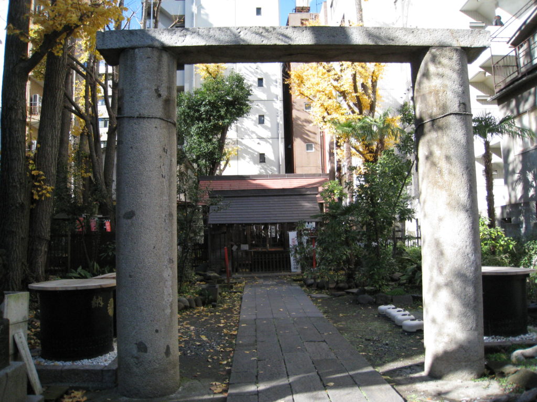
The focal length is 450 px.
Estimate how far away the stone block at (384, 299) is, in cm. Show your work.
Opposite edges: (375, 299), (391, 299)
Actual size ~ 35.5 cm
Size in pixels = 391 - 375 = 16 px
Distance = focal length * actual size / size in pixels = 450 * 35.5 / 16 = 998.4 cm
